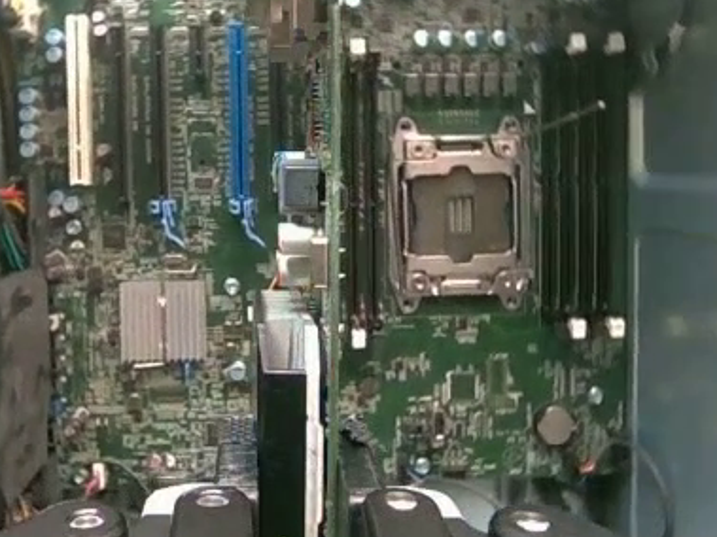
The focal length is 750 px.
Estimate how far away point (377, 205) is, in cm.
39.2
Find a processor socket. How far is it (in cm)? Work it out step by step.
Pixel: (458, 197)
Opposite edges: (458, 137), (461, 296)
Apparent size = √((461 − 458)² + (296 − 137)²) = 159 px
Actual size ≈ 8.4 cm
Distance = focal length × actual size ÷ apparent size = 750 × 8.4 ÷ 159 = 39.6 cm
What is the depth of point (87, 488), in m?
0.392
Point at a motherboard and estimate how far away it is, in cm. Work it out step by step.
Pixel: (176, 127)
Opposite edges: (33, 198), (623, 185)
Apparent size = √((623 − 33)² + (198 − 185)²) = 590 px
Actual size ≈ 31.1 cm
Distance = focal length × actual size ÷ apparent size = 750 × 31.1 ÷ 590 = 39.5 cm
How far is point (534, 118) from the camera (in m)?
0.395
